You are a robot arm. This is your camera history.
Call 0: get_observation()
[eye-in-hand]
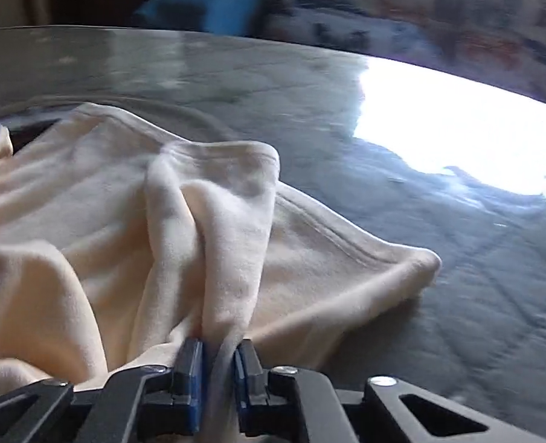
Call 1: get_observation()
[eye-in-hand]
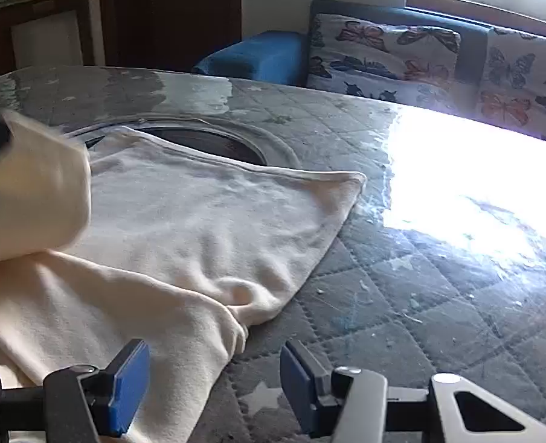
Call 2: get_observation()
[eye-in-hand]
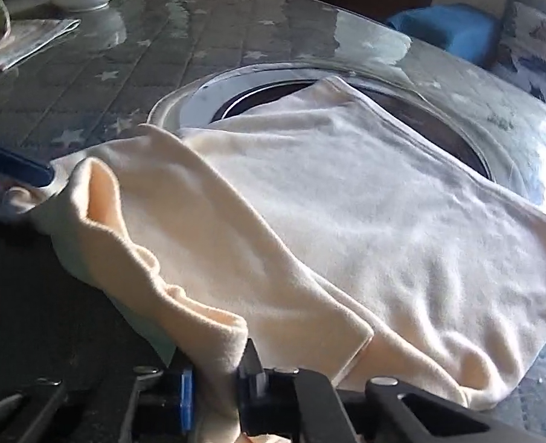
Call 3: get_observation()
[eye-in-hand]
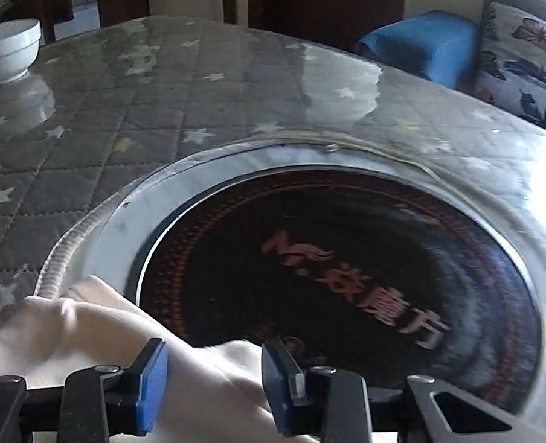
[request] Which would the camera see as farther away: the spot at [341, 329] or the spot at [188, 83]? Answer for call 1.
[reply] Farther: the spot at [188, 83]
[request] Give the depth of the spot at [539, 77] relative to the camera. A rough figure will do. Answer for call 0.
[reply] About 137 cm from the camera.
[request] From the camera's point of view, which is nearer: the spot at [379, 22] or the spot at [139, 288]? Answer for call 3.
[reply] The spot at [139, 288] is closest.
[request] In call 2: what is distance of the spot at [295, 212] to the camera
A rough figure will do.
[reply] It's roughly 28 cm from the lens.
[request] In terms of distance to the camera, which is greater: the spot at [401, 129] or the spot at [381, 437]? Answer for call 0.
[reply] The spot at [401, 129], I'd say.
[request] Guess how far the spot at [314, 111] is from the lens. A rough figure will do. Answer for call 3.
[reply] Roughly 41 cm.
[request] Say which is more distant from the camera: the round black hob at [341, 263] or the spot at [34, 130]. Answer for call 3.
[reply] The spot at [34, 130] is deeper.
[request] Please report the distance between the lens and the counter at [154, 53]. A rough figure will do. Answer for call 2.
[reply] Estimated at 46 cm.
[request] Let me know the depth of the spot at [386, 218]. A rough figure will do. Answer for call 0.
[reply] Around 26 cm.
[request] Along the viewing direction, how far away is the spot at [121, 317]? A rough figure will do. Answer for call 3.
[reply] Depth: 18 cm.
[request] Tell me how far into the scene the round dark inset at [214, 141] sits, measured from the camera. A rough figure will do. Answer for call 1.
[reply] That's 50 cm.
